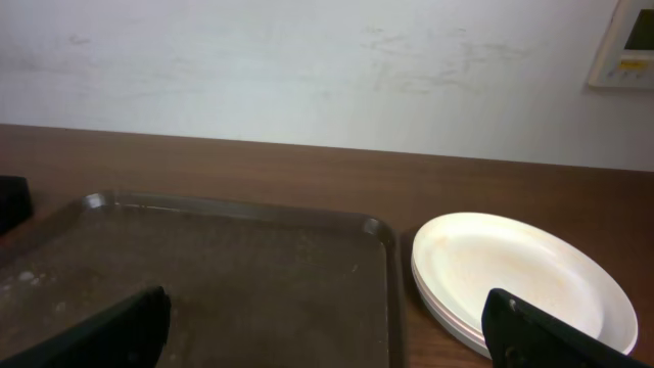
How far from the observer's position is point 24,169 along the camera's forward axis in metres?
0.53

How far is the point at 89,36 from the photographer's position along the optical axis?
590mm

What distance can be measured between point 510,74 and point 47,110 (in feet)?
2.89

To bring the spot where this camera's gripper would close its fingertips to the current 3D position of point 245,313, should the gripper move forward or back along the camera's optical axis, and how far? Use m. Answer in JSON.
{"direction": "forward", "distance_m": 0.202}

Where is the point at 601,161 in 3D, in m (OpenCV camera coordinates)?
(0.499, -0.039, 0.590)

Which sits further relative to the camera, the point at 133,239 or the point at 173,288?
the point at 133,239

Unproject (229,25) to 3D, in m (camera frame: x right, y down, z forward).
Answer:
(-0.159, -0.265, 0.555)

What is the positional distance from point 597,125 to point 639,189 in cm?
12.1

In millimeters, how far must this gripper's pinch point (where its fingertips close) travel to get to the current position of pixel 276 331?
212

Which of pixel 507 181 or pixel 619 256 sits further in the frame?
pixel 507 181

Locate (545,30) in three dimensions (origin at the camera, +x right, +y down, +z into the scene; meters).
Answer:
(0.340, -0.235, 0.505)

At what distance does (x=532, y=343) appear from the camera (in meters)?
0.07

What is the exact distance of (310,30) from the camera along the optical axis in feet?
1.79

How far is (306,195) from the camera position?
477 mm

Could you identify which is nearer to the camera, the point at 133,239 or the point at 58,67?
the point at 133,239

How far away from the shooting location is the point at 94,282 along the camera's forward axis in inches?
12.68

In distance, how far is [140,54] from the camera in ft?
1.95

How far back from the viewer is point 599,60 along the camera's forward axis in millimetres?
511

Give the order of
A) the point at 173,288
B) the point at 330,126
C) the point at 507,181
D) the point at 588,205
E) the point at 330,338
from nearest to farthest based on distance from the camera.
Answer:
the point at 330,338 < the point at 173,288 < the point at 588,205 < the point at 507,181 < the point at 330,126

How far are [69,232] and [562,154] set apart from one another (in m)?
0.77

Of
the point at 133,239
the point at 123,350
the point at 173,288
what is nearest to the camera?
the point at 123,350

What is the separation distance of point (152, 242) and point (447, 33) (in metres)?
0.52

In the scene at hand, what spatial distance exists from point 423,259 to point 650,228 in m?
0.35

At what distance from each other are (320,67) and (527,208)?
39.1cm

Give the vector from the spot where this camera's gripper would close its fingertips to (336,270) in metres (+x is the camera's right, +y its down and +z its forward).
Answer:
(0.013, 0.057, 0.254)

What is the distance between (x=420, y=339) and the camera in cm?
27.8

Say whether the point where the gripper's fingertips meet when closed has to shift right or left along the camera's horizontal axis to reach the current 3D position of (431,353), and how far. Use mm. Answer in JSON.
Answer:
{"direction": "right", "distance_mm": 88}
